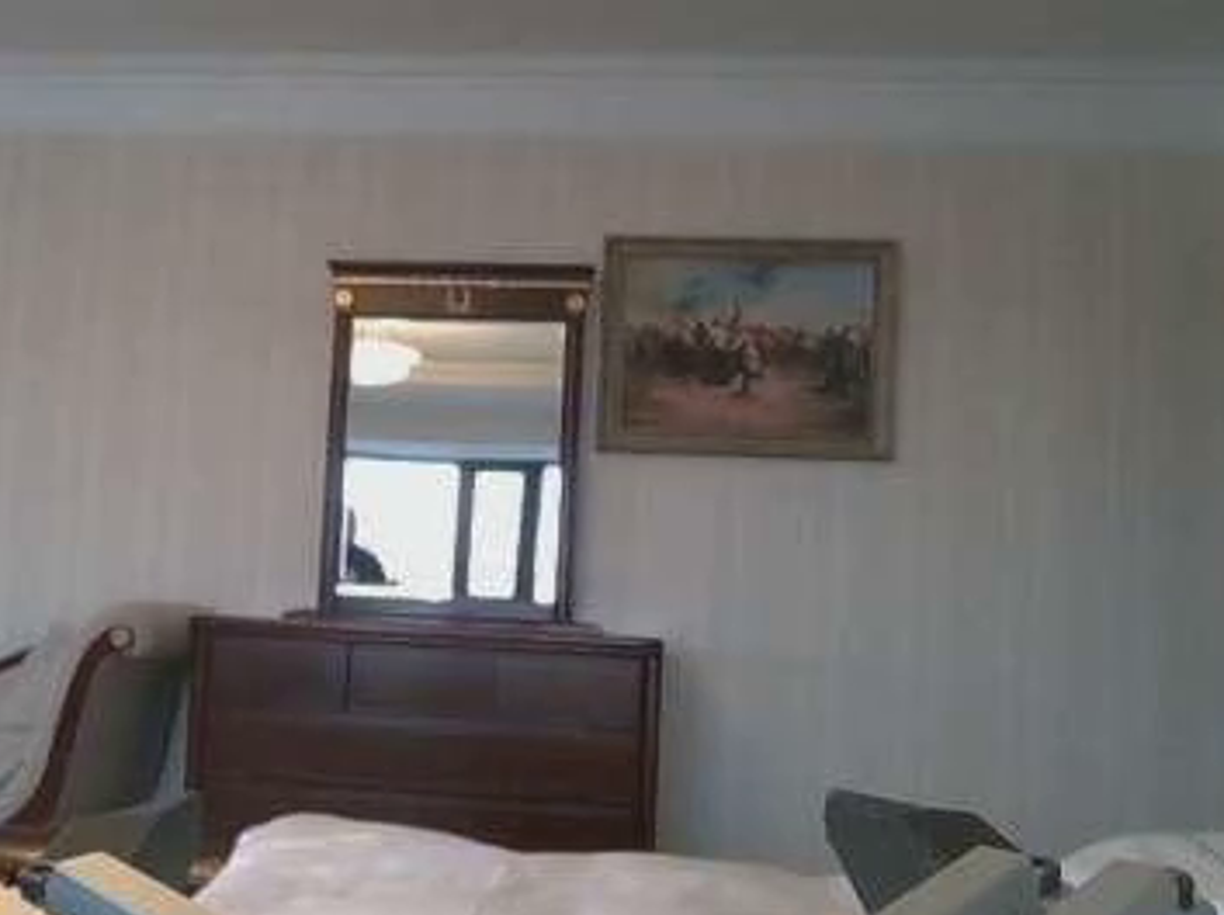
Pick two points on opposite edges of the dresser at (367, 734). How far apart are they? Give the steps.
True size ≈ 113.3 cm
Edges: (192, 734), (657, 734)
Apparent size = 657 − 192 = 465 px
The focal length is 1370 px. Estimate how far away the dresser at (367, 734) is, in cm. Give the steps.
Distance from the camera = focal length × true size ÷ apparent size = 1370 × 113.3 ÷ 465 = 333.8 cm
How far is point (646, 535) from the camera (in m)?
3.744
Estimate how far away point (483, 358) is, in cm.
379.5
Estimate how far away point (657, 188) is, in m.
3.813
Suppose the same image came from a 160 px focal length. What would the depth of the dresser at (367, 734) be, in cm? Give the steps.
Distance from the camera = focal length × true size ÷ apparent size = 160 × 113.3 ÷ 465 = 39.0 cm
